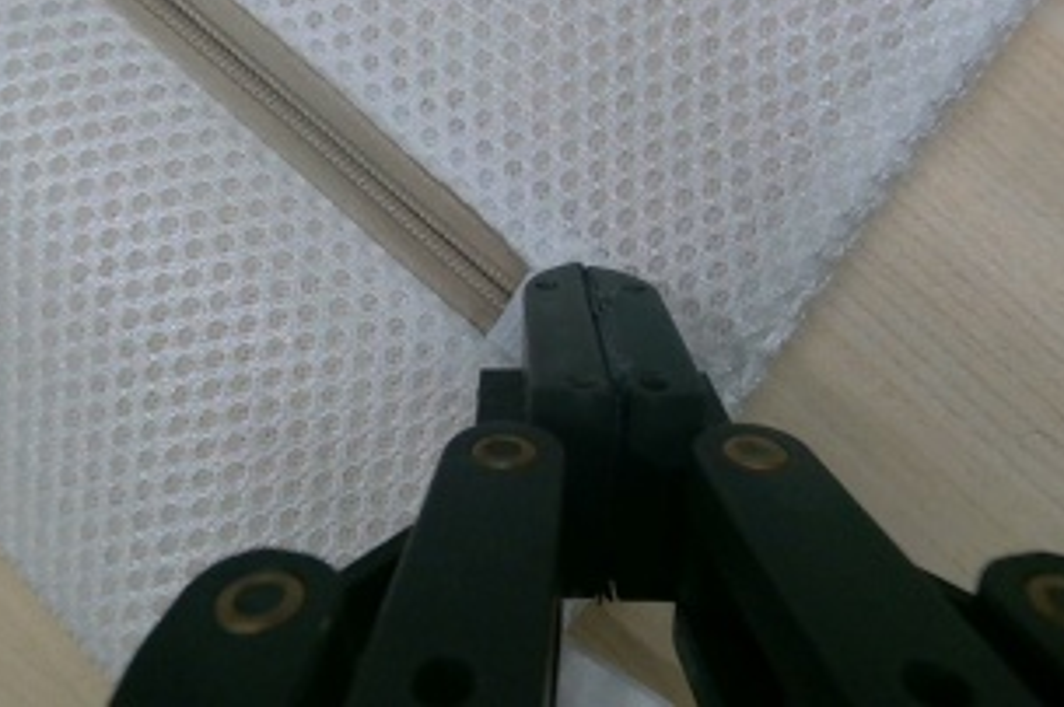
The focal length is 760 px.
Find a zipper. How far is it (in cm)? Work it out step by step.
Pixel: (236, 57)
Endpoints: (223, 101), (276, 40)
Apparent size = sqrt((276 - 223)**2 + (101 - 40)**2) = 81 px
Actual size ~ 1.3 cm
Distance = focal length * actual size / apparent size = 760 * 1.3 / 81 = 12.2 cm
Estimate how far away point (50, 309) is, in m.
0.13
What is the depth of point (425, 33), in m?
0.12
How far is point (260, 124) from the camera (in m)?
0.12
